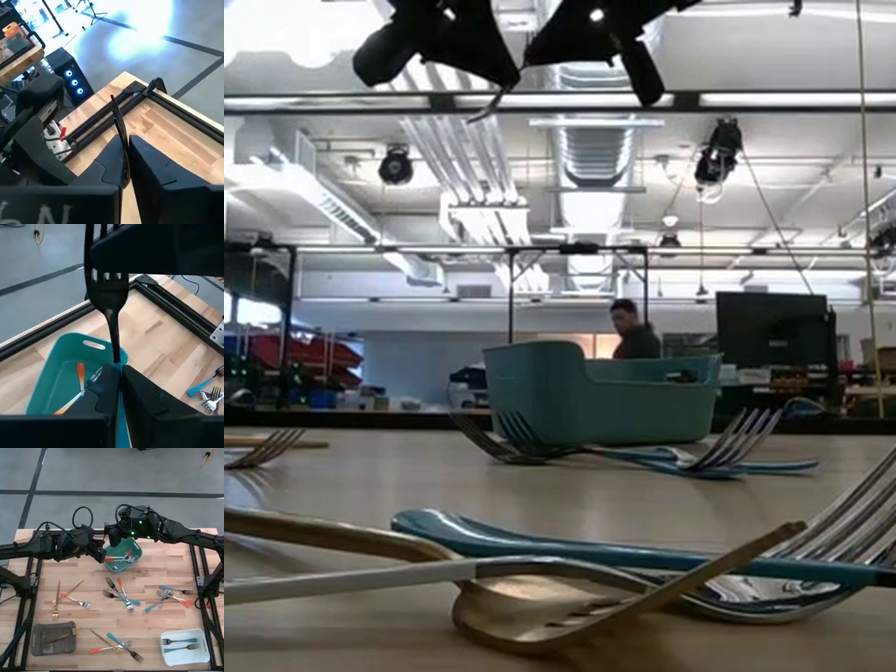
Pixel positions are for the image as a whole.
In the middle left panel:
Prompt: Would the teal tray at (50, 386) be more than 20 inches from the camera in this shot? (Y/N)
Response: N

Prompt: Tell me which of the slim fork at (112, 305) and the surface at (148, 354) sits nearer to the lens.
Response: the slim fork at (112, 305)

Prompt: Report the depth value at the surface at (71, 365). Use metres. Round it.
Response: 0.44 metres.

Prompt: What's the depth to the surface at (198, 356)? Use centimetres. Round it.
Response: Estimated at 56 centimetres.

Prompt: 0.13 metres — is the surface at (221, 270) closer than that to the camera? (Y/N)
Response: Y

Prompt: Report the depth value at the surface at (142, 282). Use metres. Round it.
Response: Estimated at 0.69 metres.

